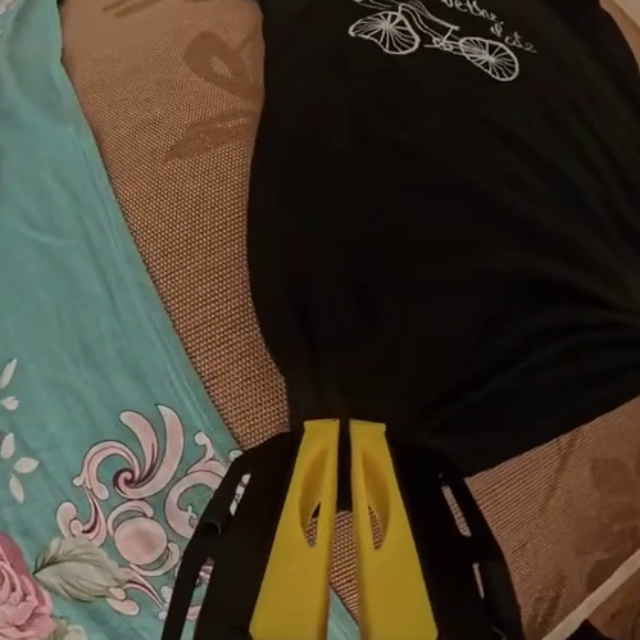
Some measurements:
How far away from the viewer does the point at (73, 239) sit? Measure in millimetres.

187 millimetres.

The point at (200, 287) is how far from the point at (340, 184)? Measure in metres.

0.100 metres.

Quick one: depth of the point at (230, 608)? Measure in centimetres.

5.3 centimetres.

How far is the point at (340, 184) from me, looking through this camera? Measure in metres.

0.215 metres.

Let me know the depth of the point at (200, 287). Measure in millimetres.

189 millimetres.

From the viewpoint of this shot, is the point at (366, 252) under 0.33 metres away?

Yep.

